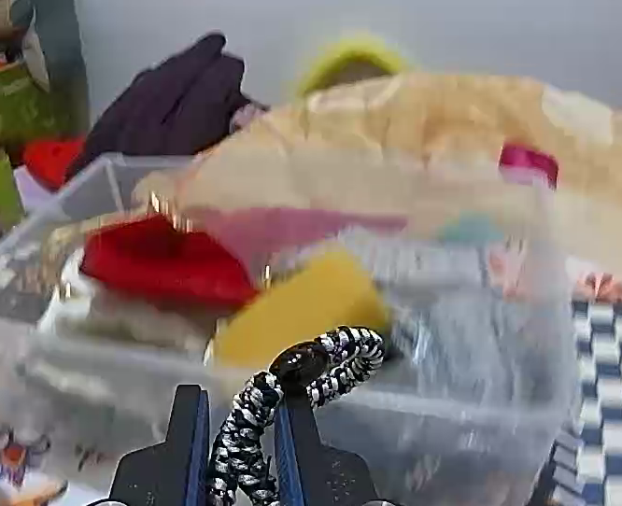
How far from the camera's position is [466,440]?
0.540 feet

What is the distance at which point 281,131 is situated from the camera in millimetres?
884

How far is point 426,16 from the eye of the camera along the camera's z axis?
1463mm

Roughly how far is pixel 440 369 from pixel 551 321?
4.3 cm

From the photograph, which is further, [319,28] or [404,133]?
[319,28]

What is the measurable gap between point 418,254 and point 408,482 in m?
0.15

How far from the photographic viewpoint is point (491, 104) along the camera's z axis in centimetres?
79.2

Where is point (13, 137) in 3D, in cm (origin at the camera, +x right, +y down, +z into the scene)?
(-86.9, -35.0, 152.5)

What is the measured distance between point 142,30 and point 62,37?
0.839ft

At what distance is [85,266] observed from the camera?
220mm

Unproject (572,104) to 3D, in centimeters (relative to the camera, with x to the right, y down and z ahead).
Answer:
(40.0, -22.3, 79.3)

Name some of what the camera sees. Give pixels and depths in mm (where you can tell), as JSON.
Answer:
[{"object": "red cloth", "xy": [172, 260]}, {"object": "black-and-white braided band", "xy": [250, 470]}, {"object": "yellow sponge", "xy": [298, 316], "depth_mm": 200}, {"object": "clear plastic bin", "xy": [437, 422]}]

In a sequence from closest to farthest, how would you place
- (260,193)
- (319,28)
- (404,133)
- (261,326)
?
(261,326) → (260,193) → (404,133) → (319,28)

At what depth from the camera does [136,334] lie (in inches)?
8.51

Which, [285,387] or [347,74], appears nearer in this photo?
[285,387]

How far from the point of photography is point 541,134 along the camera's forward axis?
2.494 ft

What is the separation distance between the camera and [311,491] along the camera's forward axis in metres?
0.08

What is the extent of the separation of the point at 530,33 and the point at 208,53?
0.90m
